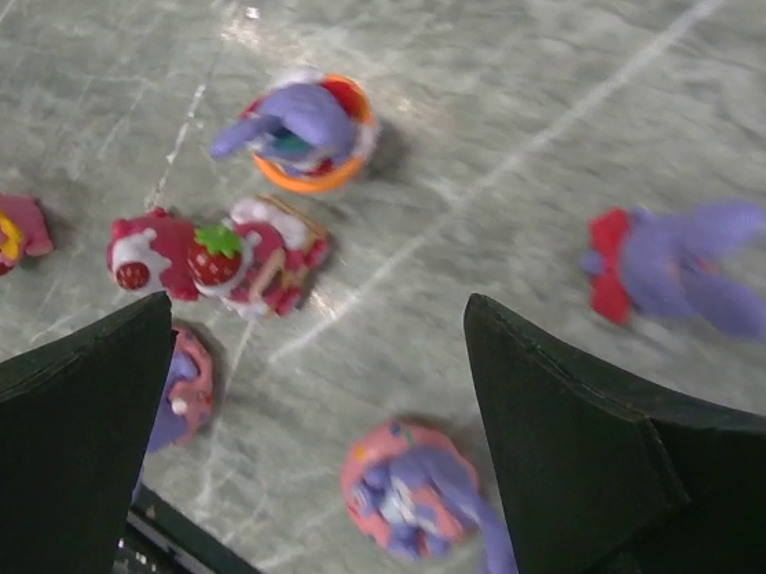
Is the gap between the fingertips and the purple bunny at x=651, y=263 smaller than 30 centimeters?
yes
